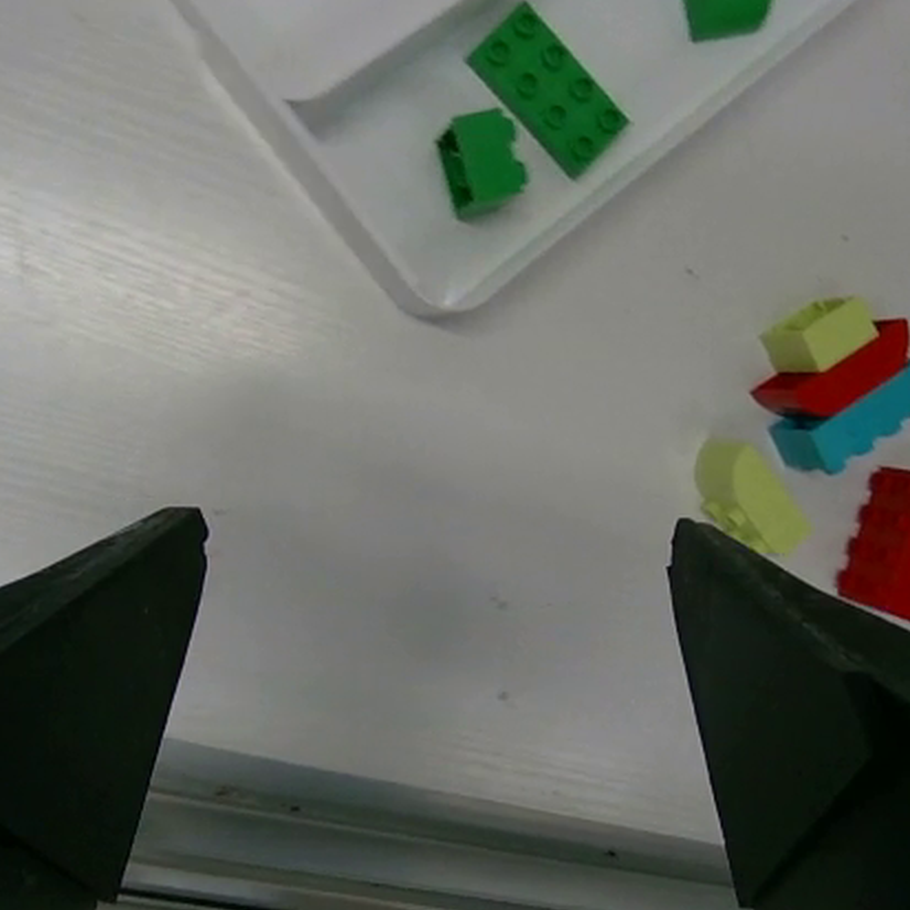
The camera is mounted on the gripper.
- In a list sorted by increasing x-coordinate, would an object exactly at the image centre come before or after the yellow-green brick located at <831, 329>?
(1) before
(2) after
- (1) before
- Suppose the yellow-green brick located at <831, 329> stays put and the green lego located at <523, 60> gets nudged toward it. Seen from the camera, does the green lego located at <523, 60> slide right or left?
(1) right
(2) left
- (1) right
